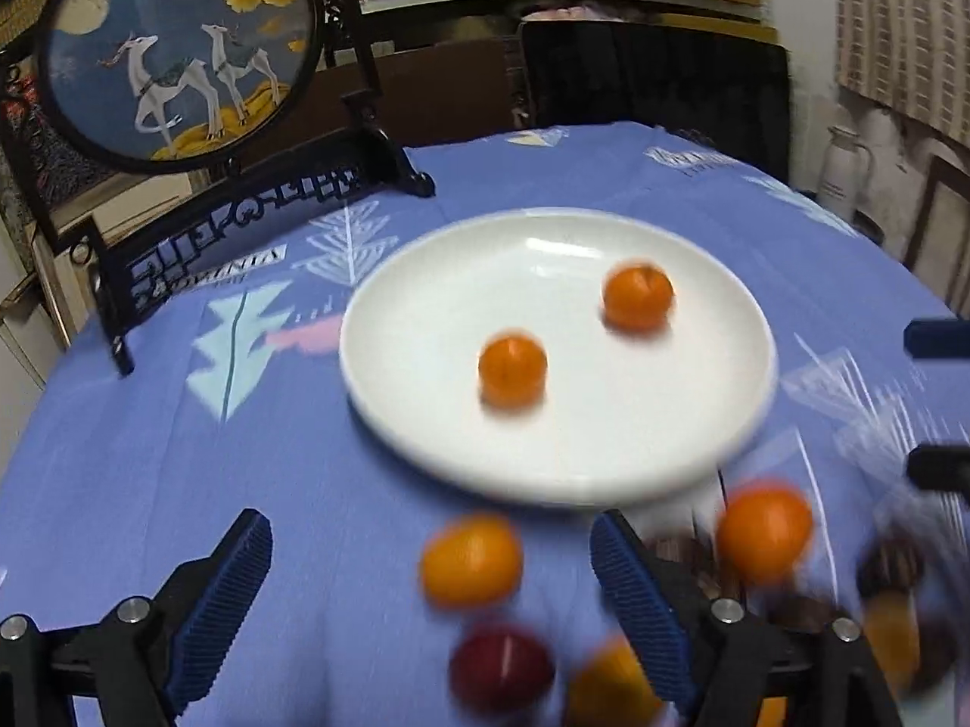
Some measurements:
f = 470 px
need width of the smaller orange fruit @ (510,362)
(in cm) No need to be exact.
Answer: about 3 cm
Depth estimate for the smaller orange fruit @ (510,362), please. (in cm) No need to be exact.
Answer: about 23 cm
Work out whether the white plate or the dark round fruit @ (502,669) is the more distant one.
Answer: the white plate
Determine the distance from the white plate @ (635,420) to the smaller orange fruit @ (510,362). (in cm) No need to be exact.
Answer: about 7 cm
